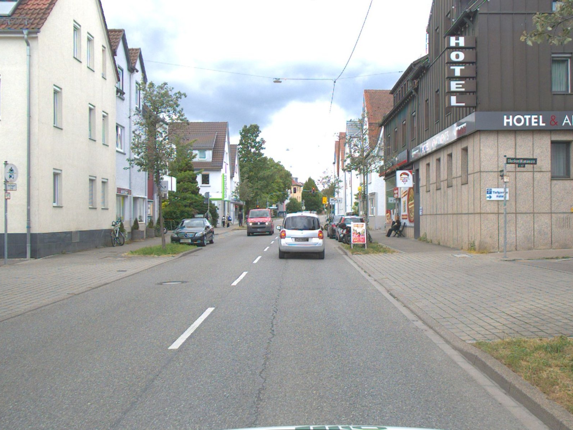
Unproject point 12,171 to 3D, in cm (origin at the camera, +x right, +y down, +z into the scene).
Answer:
(-892, -136, 1923)

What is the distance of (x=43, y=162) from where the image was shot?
69.0 feet

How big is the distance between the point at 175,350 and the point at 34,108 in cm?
1668

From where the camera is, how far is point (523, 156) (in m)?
19.8

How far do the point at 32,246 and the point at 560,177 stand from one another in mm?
18910

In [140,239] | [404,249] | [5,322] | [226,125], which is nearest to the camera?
[5,322]

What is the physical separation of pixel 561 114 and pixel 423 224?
10984mm

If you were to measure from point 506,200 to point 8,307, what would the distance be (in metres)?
16.1

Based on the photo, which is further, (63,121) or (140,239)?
(140,239)

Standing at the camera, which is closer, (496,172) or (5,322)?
(5,322)

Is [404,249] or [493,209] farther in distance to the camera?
[404,249]

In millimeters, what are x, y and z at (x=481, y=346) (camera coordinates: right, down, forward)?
(2266, 1463, 6652)

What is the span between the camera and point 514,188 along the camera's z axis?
2034 cm

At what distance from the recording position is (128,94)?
32.4 m

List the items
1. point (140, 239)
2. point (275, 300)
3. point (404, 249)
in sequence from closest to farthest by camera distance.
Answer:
1. point (275, 300)
2. point (404, 249)
3. point (140, 239)

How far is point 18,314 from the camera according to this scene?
9.79 metres

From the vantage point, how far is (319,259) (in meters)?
21.0

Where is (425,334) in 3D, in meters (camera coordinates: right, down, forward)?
(1.89, 1.55, 7.81)

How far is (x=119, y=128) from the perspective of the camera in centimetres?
3126

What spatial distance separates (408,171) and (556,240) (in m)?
12.5

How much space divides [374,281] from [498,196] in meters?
8.60

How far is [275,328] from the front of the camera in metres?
8.02

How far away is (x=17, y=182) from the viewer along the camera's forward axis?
19239 millimetres
